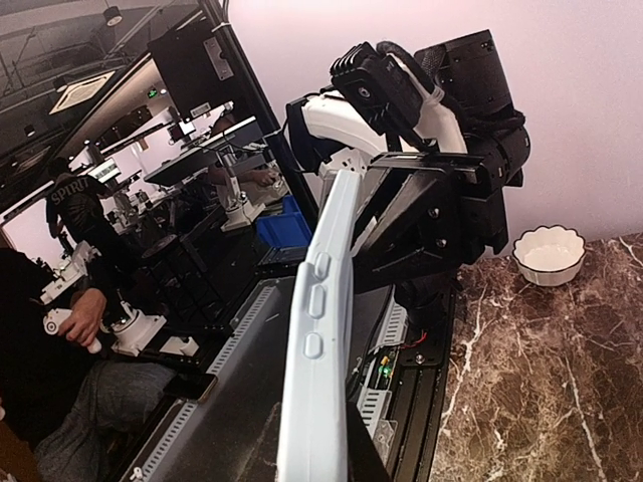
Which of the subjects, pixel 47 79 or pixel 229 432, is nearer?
pixel 229 432

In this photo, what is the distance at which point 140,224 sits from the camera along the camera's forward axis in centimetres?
315.5

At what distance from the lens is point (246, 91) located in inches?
25.53

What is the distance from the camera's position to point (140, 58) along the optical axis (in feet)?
12.866

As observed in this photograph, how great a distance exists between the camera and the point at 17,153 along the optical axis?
3397 mm

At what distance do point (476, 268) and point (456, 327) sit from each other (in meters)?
0.156

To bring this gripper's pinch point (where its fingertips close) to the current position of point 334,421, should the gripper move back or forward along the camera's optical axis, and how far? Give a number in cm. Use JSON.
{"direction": "back", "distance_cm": 3.7}

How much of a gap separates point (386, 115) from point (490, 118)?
103 mm

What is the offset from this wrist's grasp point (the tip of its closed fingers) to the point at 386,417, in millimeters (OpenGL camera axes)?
(105, -197, -345)

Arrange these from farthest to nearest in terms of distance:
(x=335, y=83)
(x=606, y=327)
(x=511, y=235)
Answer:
(x=511, y=235) → (x=606, y=327) → (x=335, y=83)

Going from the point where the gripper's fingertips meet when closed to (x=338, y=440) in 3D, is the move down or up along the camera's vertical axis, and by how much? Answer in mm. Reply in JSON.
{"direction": "up", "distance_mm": 18}

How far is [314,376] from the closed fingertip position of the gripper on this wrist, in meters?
0.039

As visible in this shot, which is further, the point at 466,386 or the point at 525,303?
the point at 525,303

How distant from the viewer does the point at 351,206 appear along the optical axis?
0.125 m

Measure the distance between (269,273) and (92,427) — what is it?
697 millimetres

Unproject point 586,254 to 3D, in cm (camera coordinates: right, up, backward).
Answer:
(50.8, -2.3, -49.8)

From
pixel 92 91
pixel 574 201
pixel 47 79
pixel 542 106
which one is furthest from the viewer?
pixel 92 91

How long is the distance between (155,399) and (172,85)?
0.733 metres

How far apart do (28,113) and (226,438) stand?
4.738 m

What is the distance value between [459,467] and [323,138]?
47.8cm

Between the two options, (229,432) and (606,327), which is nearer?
(606,327)

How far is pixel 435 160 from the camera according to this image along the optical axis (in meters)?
0.200

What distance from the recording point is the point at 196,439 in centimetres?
53.2

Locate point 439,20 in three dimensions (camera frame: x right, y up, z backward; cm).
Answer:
(21.4, 37.1, -46.8)

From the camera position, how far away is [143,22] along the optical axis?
3334 mm

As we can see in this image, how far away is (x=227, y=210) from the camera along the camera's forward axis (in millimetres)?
1358

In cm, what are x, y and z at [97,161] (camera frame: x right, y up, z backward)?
(-228.1, 86.1, -312.0)
